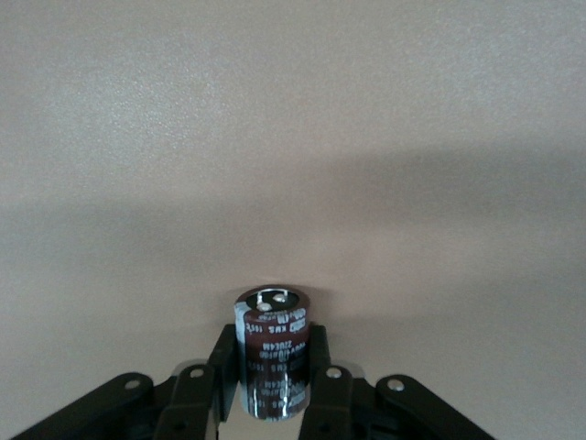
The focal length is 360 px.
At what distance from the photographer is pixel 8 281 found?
0.169 meters

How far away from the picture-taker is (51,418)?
95 mm

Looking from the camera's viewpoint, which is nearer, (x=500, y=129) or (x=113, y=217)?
(x=500, y=129)

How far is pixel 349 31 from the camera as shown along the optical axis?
0.436 feet

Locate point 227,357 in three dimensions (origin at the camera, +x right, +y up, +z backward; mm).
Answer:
(-26, -50, -132)

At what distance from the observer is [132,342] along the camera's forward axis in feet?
0.561

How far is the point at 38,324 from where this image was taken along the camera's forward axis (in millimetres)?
173

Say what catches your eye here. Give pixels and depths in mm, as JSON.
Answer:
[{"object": "dark brown capacitor", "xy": [272, 345], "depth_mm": 131}]

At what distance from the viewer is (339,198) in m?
0.148

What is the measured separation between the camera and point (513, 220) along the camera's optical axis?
144mm

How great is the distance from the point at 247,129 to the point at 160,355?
11.5 cm

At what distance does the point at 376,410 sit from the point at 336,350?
5.8cm

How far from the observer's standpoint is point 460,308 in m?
0.154

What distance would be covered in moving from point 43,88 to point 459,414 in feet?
0.632

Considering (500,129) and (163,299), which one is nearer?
(500,129)

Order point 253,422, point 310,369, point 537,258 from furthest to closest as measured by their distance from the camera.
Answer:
point 253,422 > point 537,258 > point 310,369

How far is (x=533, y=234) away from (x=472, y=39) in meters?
0.080

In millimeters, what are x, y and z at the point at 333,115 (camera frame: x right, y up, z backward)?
(15, 43, -140)
